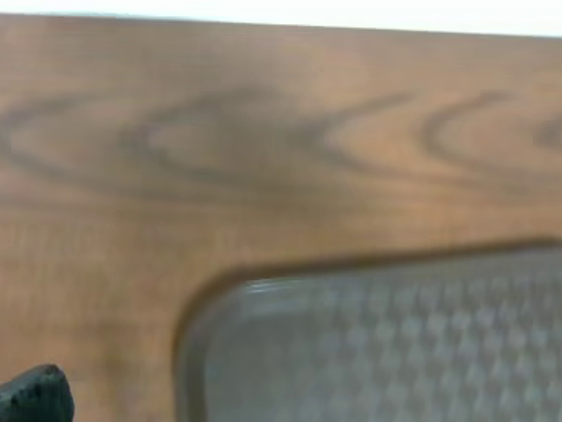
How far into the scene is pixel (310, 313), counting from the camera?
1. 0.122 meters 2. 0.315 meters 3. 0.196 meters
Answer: 2
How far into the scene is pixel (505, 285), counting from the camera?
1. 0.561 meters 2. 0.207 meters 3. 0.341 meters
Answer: 3
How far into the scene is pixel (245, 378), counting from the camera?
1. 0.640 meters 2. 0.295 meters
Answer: 2
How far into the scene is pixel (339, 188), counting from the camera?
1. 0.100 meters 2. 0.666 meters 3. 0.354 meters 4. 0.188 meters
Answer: 3
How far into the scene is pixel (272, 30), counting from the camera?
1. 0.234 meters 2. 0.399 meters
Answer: 2
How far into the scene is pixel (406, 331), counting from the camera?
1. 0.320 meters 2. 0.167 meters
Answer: 1
